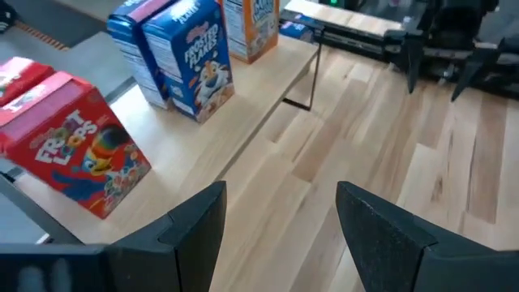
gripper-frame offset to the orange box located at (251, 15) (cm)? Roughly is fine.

left: 2 cm, up: 10 cm, forward: 28 cm

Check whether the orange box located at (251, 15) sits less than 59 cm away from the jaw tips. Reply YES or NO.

YES

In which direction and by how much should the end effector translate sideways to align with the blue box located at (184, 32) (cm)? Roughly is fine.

left: 8 cm

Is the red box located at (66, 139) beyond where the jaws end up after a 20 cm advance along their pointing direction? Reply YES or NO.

NO

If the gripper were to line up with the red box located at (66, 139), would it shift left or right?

left

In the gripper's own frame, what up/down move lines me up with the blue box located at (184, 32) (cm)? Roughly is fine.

up: 7 cm

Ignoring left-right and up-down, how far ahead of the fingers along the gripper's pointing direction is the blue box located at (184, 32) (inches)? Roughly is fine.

7 in

